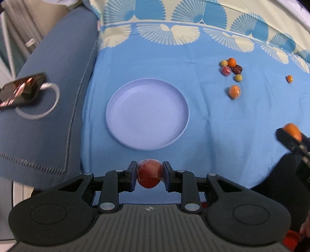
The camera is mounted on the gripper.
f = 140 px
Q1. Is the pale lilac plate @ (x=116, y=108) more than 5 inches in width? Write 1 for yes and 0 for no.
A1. 1

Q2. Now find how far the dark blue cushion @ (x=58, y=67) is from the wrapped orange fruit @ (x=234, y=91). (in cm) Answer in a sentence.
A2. Measured point to point, the wrapped orange fruit @ (x=234, y=91) and the dark blue cushion @ (x=58, y=67) are 47.9 centimetres apart.

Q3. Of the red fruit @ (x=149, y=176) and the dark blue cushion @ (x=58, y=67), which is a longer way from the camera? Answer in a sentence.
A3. Between the red fruit @ (x=149, y=176) and the dark blue cushion @ (x=58, y=67), the object deeper in the scene is the dark blue cushion.

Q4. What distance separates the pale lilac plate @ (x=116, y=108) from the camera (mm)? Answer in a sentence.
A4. The pale lilac plate @ (x=116, y=108) sits 358 millimetres from the camera.

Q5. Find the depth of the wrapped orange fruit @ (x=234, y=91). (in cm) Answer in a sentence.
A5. The camera sees the wrapped orange fruit @ (x=234, y=91) at a depth of 35.8 centimetres.

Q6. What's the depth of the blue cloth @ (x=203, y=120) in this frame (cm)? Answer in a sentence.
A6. The distance from the camera to the blue cloth @ (x=203, y=120) is 35.0 centimetres.

